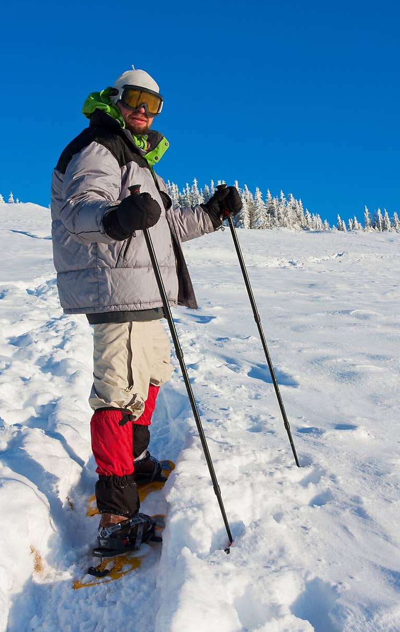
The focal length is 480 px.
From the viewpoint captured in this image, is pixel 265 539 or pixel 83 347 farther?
pixel 83 347

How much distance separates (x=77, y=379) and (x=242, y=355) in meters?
2.01

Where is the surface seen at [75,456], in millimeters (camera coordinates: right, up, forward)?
(-908, -1017, 3457)

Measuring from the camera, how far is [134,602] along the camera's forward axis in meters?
2.23

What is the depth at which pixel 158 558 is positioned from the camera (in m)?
2.55

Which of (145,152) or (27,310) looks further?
(27,310)

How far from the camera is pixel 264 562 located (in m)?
2.18

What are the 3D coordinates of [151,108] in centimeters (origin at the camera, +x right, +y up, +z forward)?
(-30, 127, 291)

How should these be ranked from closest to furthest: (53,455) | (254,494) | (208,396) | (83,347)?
(254,494)
(53,455)
(208,396)
(83,347)

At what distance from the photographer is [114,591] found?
2322 millimetres

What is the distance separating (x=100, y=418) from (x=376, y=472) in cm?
167

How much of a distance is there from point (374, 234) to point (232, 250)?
14721 mm

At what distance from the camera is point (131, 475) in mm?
2697

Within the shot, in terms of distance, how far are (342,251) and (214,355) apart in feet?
56.7

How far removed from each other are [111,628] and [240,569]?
63 cm

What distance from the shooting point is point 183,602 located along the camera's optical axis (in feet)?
6.07

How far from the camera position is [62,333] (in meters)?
6.82

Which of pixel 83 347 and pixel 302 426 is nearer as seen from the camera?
pixel 302 426

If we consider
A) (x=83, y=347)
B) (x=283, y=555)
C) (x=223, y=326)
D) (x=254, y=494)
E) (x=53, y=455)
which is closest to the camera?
(x=283, y=555)

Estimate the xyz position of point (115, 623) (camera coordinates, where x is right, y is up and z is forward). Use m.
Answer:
(-0.38, -1.37, 2.12)

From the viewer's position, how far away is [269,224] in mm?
61457

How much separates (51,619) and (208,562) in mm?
766

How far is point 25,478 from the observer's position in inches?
114
